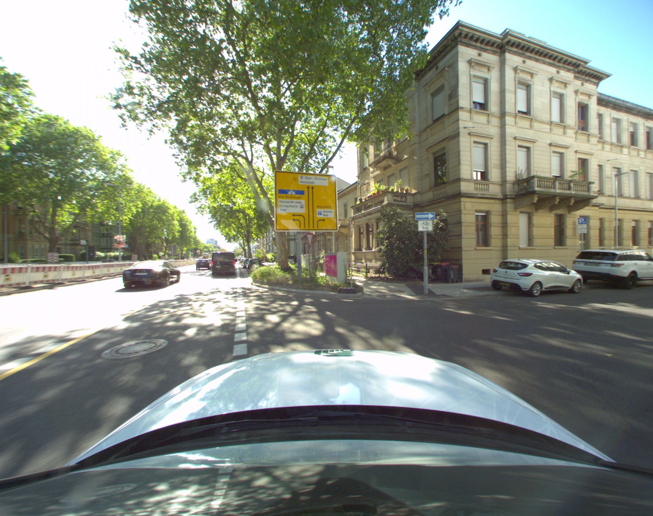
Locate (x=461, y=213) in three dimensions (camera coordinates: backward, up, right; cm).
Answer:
(-1353, 237, 720)

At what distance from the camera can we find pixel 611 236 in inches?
716

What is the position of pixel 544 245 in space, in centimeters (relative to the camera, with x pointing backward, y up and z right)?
(-1492, 66, 1302)

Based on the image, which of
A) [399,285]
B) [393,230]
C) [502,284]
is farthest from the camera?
[393,230]

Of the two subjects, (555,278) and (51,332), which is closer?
(51,332)

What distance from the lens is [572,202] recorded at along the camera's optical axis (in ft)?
46.4

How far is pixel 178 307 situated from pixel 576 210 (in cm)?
2212

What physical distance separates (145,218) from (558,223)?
71438 mm

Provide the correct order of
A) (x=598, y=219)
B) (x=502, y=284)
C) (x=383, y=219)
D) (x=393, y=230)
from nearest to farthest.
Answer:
(x=502, y=284)
(x=393, y=230)
(x=383, y=219)
(x=598, y=219)

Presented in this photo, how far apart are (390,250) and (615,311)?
8.29 meters

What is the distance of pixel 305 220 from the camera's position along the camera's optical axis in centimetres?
1298

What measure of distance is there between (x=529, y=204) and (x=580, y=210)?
6.43 meters

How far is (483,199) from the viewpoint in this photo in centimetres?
1386

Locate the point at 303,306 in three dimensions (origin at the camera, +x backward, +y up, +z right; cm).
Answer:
(-752, -152, -84)

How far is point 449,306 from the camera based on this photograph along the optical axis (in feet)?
25.4

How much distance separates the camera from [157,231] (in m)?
66.3

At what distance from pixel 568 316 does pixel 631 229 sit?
71.0 ft

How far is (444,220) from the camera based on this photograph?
15.0 m

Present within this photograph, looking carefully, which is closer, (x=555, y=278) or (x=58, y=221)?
(x=555, y=278)

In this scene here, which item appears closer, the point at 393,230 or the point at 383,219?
the point at 393,230

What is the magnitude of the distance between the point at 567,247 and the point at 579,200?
2888mm

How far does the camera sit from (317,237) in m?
36.4

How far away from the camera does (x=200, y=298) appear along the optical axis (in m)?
9.34
